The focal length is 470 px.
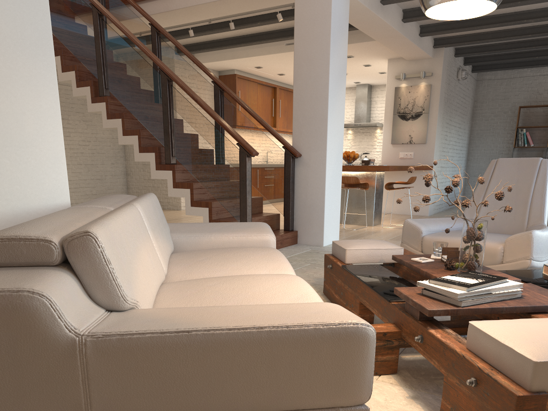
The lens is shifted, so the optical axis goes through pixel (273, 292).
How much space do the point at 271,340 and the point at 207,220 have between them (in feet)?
13.1

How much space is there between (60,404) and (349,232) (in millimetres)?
5797

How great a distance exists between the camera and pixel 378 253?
3.09m

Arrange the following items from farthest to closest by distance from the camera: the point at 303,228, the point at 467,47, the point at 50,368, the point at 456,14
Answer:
the point at 467,47
the point at 303,228
the point at 456,14
the point at 50,368

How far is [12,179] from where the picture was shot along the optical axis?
232 centimetres

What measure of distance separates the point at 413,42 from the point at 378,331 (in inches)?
264

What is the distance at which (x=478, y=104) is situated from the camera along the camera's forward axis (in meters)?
10.9

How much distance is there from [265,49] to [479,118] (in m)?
5.64

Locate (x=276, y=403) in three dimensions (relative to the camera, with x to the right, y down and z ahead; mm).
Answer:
(8, 307, 1286)

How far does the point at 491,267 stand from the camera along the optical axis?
322 cm

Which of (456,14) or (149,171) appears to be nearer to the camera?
(456,14)

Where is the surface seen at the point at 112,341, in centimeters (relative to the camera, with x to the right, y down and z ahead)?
(-41, 12, 118)

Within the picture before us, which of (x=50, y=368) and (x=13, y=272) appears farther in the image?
(x=13, y=272)

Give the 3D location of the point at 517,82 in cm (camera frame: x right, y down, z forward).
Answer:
(543, -470, 1042)

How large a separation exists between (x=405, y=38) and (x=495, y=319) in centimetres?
625

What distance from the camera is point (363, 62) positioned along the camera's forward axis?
8.90 m

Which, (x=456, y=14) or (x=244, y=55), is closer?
(x=456, y=14)

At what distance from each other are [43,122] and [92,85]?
3601 millimetres

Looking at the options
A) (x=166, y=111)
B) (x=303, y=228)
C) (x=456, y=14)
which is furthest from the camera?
(x=303, y=228)

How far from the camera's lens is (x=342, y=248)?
3.14m

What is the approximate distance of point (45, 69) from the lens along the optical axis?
2375mm

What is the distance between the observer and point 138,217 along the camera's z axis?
2.07 m

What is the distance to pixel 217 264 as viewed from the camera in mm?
2482
